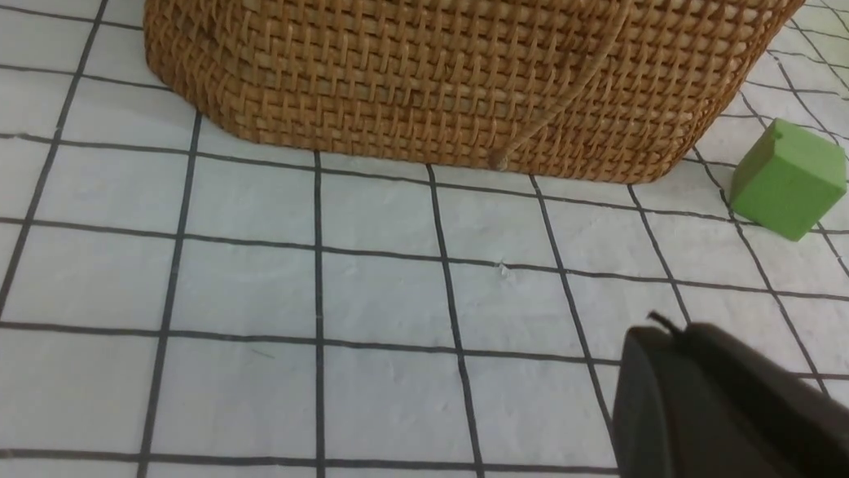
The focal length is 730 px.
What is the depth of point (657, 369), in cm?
10.0
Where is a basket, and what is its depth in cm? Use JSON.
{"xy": [429, 29], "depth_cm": 26.1}
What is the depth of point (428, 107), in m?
0.29
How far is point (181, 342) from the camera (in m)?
0.23
